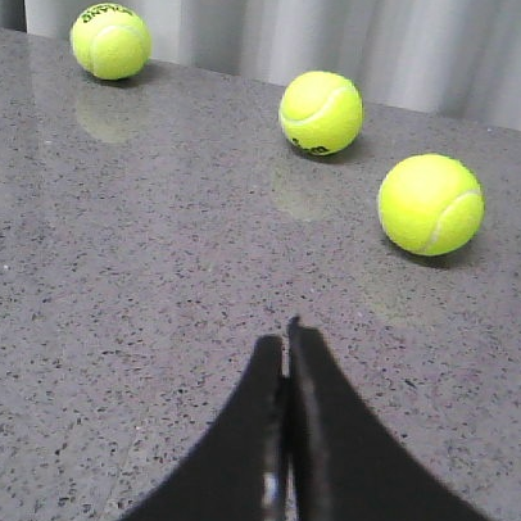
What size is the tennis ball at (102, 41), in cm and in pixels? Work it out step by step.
True size ≈ 6.8 cm
Endpoints: (71, 41), (150, 41)
Size in the image = 150 - 71 = 79 px
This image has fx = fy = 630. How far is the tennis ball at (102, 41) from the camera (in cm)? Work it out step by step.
Depth = focal length × true size / size in the image = 630 × 6.8 / 79 = 54.2 cm
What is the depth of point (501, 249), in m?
0.45
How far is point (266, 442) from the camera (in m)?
0.08
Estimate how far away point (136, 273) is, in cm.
36.9
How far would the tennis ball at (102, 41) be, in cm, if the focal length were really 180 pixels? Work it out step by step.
Depth = focal length × true size / size in the image = 180 × 6.8 / 79 = 15.5 cm
